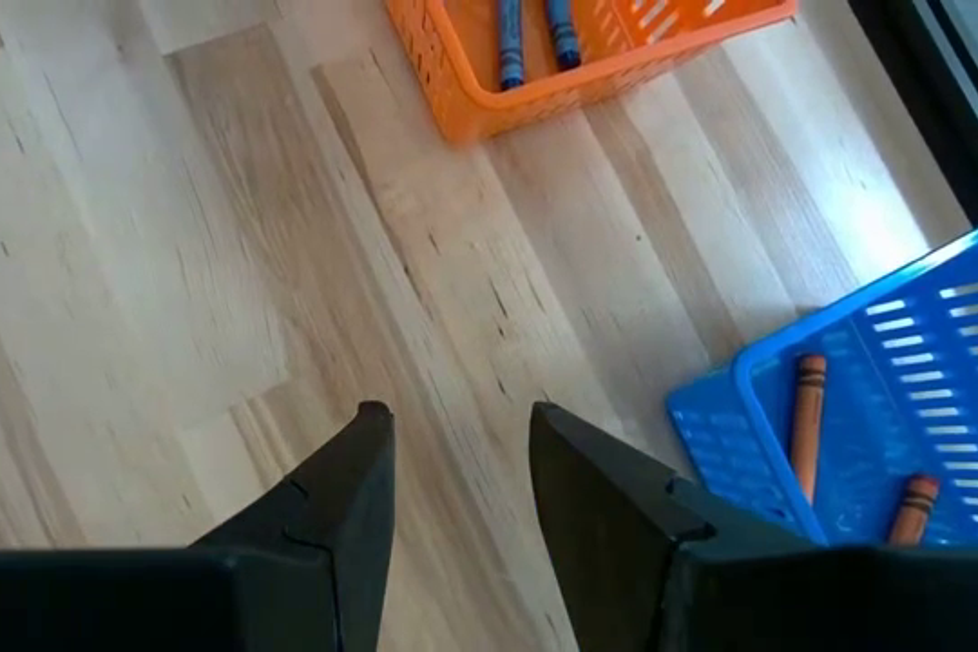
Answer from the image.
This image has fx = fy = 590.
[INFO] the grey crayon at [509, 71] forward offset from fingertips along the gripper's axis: 131 mm
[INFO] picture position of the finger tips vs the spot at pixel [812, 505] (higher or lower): Higher
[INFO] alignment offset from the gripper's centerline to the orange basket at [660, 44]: Right by 58 mm; up by 72 mm
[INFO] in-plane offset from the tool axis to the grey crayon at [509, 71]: Right by 23 mm; up by 67 mm
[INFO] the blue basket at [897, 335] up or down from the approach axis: Down
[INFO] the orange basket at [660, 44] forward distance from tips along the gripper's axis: 86 mm
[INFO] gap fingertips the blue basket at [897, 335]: 199 mm
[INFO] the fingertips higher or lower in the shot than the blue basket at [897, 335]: Lower
